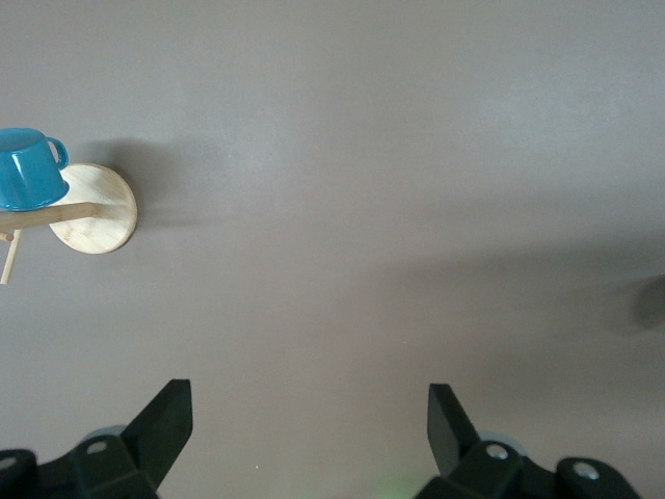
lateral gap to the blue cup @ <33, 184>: Left: 32.4 cm
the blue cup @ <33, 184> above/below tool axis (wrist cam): Up: 11.4 cm
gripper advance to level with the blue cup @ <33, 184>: 28.7 cm
